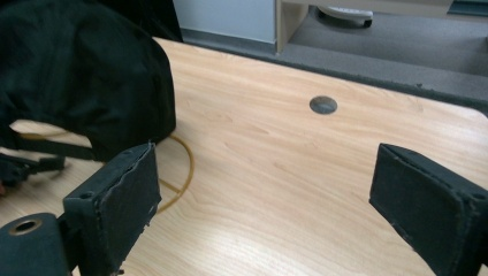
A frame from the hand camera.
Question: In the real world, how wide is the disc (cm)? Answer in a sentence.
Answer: That'd be about 4.9 cm.

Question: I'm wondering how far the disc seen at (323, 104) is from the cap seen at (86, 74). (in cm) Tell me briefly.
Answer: Around 38.5 cm.

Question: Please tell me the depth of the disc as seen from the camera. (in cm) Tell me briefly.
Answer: 47.0 cm.

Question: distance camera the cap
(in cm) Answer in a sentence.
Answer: The cap sits about 20.8 cm away.

